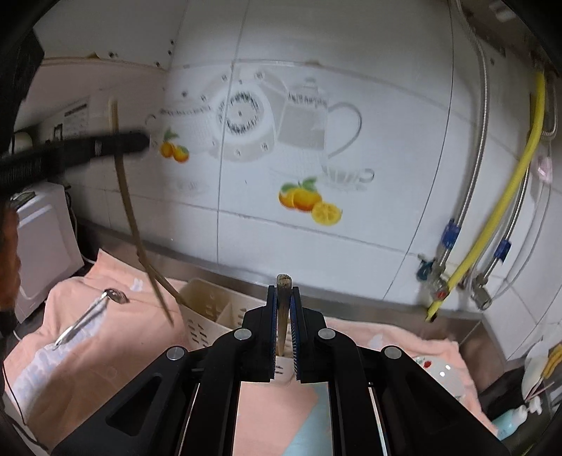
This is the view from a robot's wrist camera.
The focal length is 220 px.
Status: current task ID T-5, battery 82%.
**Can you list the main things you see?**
Utensil holder, wooden sticks, metal spoon, pink cloth, tiled wall, hoses

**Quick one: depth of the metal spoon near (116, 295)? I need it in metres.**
0.366 meters

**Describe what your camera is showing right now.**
A white utensil holder and a metal spoon sit on a pink cloth in front of a tiled wall, with thin wooden sticks and black gripper fingers in view.

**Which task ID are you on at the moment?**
I'm on task T-5.

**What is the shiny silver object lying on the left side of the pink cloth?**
It is a metal spoon.

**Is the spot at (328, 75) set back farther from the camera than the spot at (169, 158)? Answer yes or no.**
no

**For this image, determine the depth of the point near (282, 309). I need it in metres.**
0.116 meters

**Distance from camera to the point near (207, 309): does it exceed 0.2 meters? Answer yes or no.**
yes

